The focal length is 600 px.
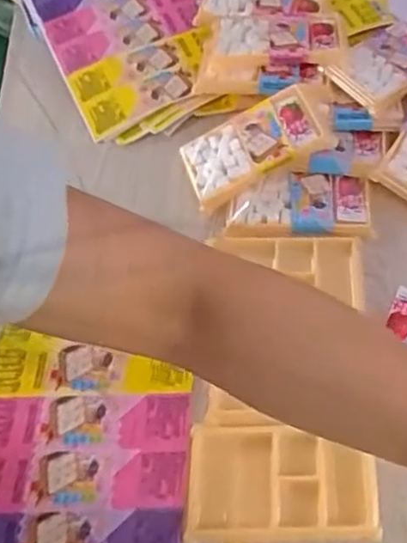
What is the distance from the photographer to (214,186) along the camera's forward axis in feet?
1.790

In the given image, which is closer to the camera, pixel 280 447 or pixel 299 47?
pixel 280 447

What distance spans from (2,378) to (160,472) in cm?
14.9

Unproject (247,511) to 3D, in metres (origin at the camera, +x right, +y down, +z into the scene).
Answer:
(0.034, 0.167, 0.442)

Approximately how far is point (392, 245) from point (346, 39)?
0.753 feet

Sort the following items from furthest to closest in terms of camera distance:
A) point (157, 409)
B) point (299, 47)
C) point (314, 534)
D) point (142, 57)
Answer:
point (142, 57), point (299, 47), point (157, 409), point (314, 534)

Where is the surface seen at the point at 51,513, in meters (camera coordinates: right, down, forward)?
(-0.102, 0.167, 0.467)

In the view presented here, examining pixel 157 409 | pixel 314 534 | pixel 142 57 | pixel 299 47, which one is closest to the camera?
pixel 314 534

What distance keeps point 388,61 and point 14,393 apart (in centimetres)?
45.0

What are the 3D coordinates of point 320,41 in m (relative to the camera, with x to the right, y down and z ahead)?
(0.115, -0.227, 0.560)

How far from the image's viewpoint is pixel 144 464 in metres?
0.469

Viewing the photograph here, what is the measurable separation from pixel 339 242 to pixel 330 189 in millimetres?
54

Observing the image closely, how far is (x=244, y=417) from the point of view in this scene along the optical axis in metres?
0.467

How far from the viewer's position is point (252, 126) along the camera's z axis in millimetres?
539

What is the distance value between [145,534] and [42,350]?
6.45 inches

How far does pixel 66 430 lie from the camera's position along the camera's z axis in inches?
19.27

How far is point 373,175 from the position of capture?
20.25 inches

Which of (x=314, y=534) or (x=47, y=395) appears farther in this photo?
(x=47, y=395)

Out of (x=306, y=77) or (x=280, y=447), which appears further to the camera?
(x=306, y=77)

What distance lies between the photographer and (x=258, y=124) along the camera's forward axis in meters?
0.538

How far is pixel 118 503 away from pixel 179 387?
0.089 metres

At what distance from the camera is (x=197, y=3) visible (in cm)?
64.4

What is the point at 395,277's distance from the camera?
501 millimetres
